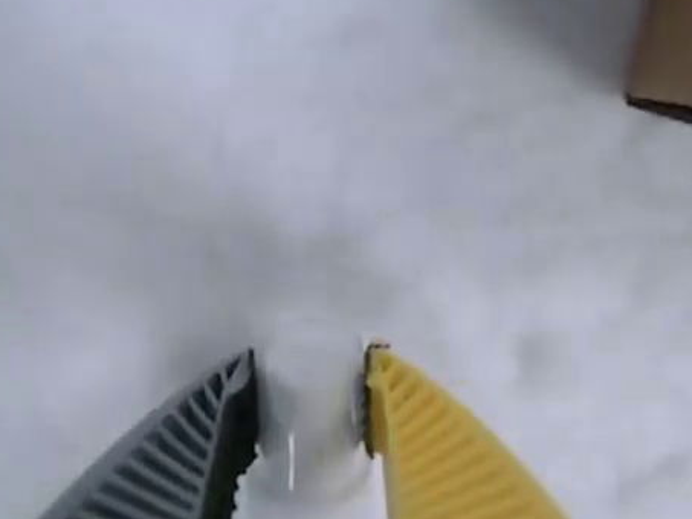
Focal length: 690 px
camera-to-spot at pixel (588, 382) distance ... 6.0 in
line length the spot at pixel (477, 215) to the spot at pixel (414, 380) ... 1.6 in
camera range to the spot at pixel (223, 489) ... 3.9 in
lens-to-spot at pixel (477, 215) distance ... 5.6 in
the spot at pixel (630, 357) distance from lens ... 6.0 in
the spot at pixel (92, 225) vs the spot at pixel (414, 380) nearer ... the spot at pixel (414, 380)
